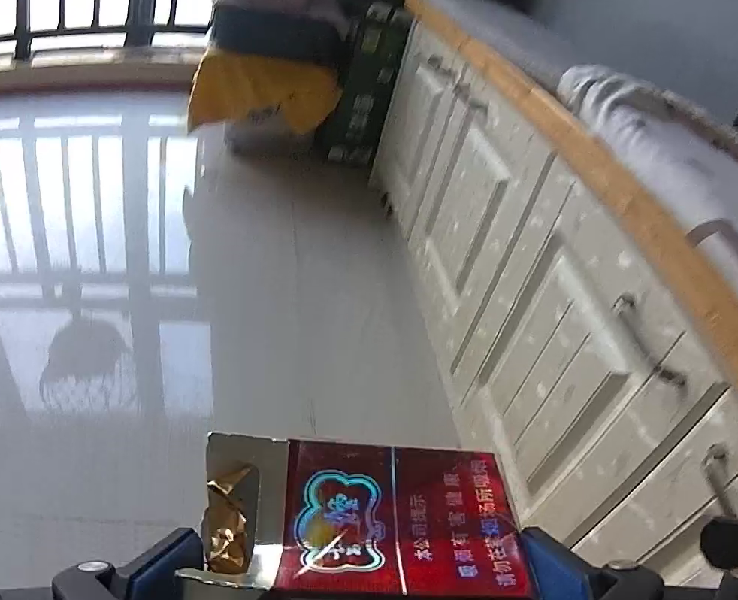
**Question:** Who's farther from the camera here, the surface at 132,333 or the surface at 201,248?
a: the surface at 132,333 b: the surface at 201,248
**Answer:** b

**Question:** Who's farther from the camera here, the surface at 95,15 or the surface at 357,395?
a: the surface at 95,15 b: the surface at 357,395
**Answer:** a

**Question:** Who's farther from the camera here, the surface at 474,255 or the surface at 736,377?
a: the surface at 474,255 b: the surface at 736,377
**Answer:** a

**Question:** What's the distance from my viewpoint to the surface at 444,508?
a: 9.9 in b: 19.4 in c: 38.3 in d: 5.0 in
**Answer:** d

